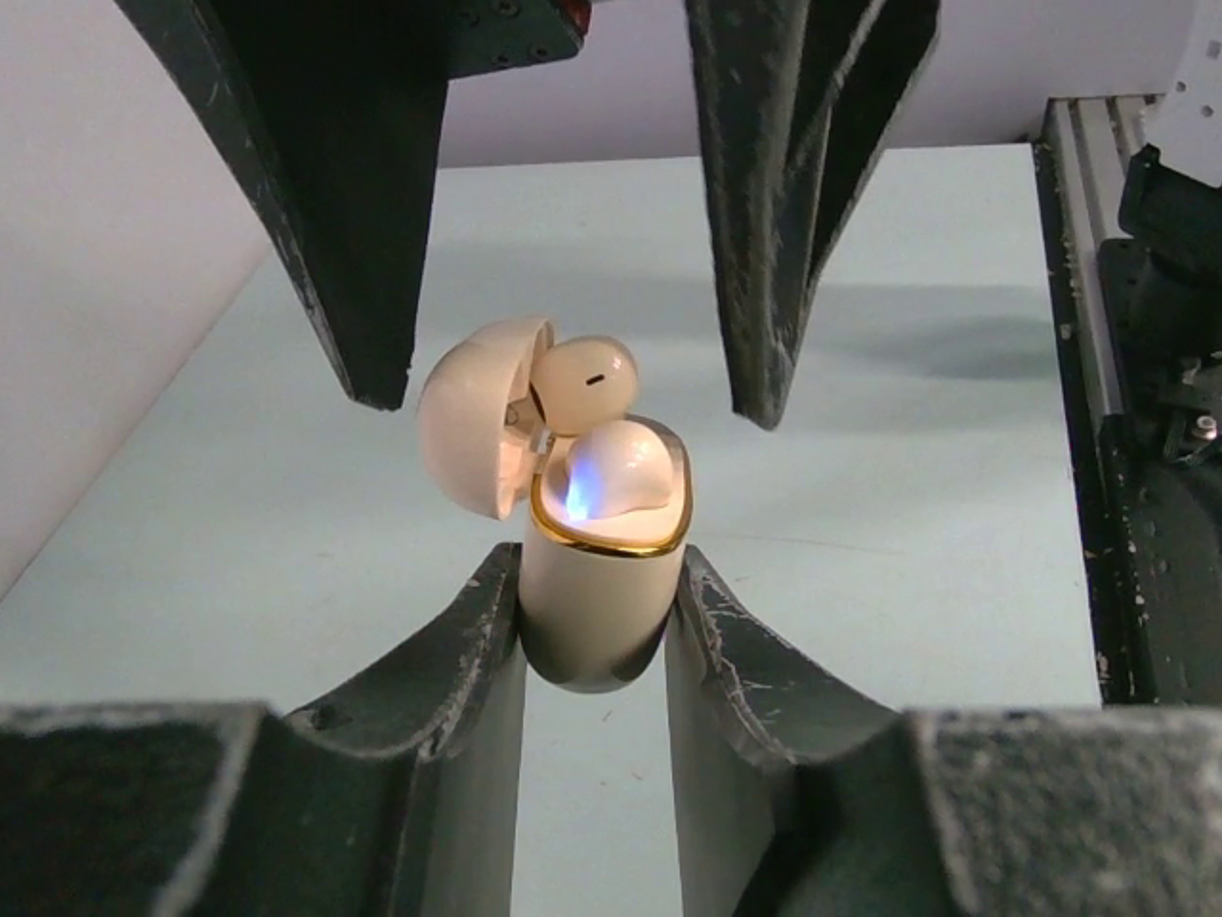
Could you tell me how far apart the lid located at (480, 440) and the cream-white earbud located at (621, 467) really are? Use centimeters. Leave out the unit.
=> 1.9
How wide must the gripper open to fit around the cream-white earbud located at (621, 467)? Use centimeters. Leave out the unit.
=> 1.4
Report the depth value at the cream-white charging case located at (598, 574). Use centimeters. Leave out the unit.
=> 10.6
